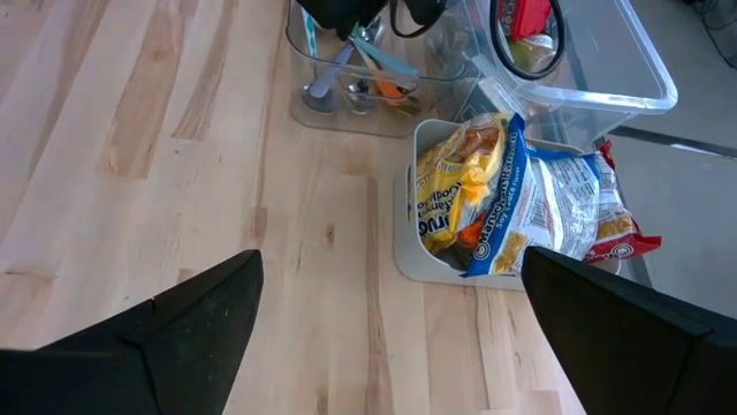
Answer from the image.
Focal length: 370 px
Depth ordering question: the point at (42, 131) in front of the point at (22, 307) relative to the camera?
A) No
B) Yes

A) No

Please report the distance between the lens and the point at (511, 168).
A) 0.127 m
B) 0.195 m
C) 0.299 m

C) 0.299 m

What is the distance between the camera and the point at (332, 338)?
A) 0.155 m
B) 0.323 m

B) 0.323 m

Depth estimate for the point at (104, 202), please.
A) 0.215 m
B) 0.322 m

B) 0.322 m

Report the point-to-point distance between the point at (104, 202) and the point at (107, 276).
A) 0.110 m
B) 0.067 m
C) 0.181 m

B) 0.067 m

What's the camera depth reading for the point at (107, 276)?
A) 0.533 m
B) 0.299 m

B) 0.299 m

